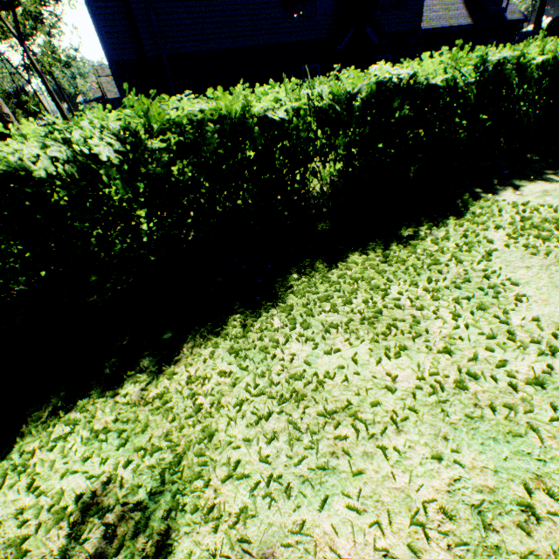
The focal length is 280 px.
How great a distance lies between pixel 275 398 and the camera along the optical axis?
2.79m

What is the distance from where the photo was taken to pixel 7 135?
14.6ft

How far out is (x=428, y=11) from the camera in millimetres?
16609

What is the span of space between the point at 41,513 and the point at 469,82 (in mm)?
11087

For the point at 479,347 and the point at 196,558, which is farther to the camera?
the point at 479,347

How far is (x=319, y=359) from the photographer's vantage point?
308 centimetres

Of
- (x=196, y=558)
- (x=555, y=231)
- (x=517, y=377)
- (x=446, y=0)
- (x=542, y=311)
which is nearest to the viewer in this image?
(x=196, y=558)

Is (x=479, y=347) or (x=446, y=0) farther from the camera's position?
(x=446, y=0)

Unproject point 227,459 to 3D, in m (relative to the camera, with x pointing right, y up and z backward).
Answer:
(-0.44, -1.54, -2.39)

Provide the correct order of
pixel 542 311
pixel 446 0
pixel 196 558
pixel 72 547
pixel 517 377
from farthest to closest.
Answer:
pixel 446 0 > pixel 542 311 > pixel 517 377 > pixel 72 547 > pixel 196 558

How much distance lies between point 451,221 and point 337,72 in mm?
13716

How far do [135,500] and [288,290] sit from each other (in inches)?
105

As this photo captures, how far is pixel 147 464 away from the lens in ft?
8.07

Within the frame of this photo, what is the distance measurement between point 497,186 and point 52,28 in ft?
262

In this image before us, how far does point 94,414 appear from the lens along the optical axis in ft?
9.89

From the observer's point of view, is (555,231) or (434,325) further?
(555,231)

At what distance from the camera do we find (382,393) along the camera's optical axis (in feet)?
8.79

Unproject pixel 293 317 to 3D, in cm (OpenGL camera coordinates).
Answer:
(17, -49, -359)

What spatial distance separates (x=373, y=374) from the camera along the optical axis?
2.85m

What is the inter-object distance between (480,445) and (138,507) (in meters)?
2.77

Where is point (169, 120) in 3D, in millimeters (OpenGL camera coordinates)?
(-1593, 2317, -4062)

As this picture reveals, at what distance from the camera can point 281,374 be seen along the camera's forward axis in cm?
300

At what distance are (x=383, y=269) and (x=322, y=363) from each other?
1875 millimetres
